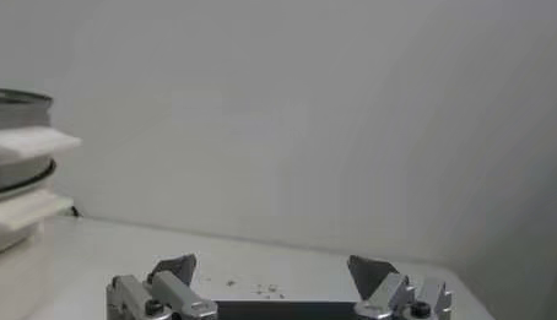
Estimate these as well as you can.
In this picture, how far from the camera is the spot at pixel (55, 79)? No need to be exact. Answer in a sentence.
In this image, the depth of the spot at pixel (55, 79) is roughly 642 millimetres.
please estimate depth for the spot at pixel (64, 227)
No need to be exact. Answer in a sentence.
The z-distance from the camera to the spot at pixel (64, 227) is 631 millimetres.
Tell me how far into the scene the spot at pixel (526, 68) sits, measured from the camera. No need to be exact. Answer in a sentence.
Seen from the camera, the spot at pixel (526, 68) lies at a depth of 575 millimetres.
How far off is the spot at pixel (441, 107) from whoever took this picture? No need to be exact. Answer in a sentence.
The distance between the camera and the spot at pixel (441, 107) comes out to 594 millimetres.
